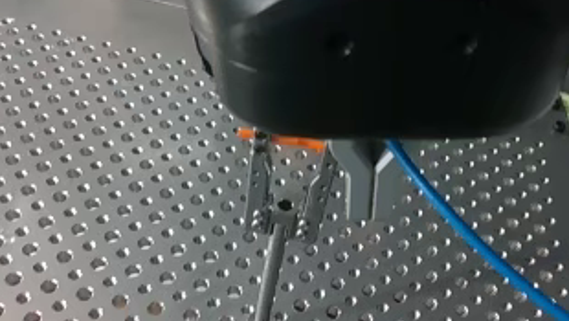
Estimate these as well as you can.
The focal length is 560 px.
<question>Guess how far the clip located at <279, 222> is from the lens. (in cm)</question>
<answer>23.0 centimetres from the camera.</answer>
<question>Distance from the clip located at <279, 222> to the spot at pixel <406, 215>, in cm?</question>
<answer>Straight line: 17.7 centimetres.</answer>
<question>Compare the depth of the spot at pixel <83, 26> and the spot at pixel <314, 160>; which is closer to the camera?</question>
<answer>The nearer one is the spot at pixel <314, 160>.</answer>
